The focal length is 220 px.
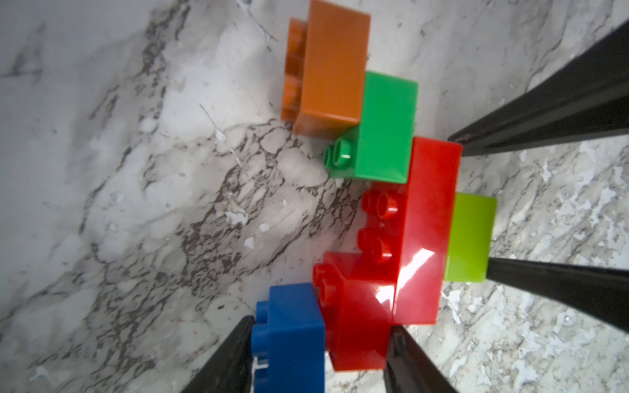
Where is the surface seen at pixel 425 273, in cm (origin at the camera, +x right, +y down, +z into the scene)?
(4.0, 2.5, 8.1)

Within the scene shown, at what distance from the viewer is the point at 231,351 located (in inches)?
2.88

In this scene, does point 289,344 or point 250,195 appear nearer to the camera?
point 289,344

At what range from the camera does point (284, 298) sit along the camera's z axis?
0.089 metres

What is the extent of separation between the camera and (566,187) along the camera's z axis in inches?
5.25

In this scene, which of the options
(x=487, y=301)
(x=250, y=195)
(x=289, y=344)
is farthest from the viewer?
(x=487, y=301)

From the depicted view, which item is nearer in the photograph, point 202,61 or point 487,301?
point 202,61

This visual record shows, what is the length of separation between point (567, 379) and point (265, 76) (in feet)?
0.840

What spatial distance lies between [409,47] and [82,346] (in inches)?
7.31

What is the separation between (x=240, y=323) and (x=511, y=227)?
15.0cm

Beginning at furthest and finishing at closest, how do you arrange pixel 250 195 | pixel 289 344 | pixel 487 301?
pixel 487 301 → pixel 250 195 → pixel 289 344

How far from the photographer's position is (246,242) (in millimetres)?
97

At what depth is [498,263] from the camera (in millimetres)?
92

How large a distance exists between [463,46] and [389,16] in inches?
1.65

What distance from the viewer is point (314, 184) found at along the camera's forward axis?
10.1 cm

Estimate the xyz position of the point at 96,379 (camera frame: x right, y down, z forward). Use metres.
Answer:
(-0.090, 0.068, 0.089)

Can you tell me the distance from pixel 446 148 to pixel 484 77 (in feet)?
0.229

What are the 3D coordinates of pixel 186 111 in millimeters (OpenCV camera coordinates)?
(-52, -33, 88)

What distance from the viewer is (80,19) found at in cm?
7.9

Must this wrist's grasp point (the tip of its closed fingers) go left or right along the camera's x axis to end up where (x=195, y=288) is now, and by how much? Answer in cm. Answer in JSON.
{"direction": "left", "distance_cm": 5.2}

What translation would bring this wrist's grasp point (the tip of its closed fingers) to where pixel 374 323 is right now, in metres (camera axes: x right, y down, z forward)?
(0.020, -0.009, -0.016)

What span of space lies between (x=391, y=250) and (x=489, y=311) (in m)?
0.096

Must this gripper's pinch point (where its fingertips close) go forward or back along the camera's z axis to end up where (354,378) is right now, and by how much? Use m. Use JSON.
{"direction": "forward", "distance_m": 0.019}

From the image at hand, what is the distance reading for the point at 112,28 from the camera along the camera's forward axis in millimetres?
81

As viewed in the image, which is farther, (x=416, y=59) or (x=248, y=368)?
(x=416, y=59)

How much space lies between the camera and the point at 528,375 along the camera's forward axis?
0.140m

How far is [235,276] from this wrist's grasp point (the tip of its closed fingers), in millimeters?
41
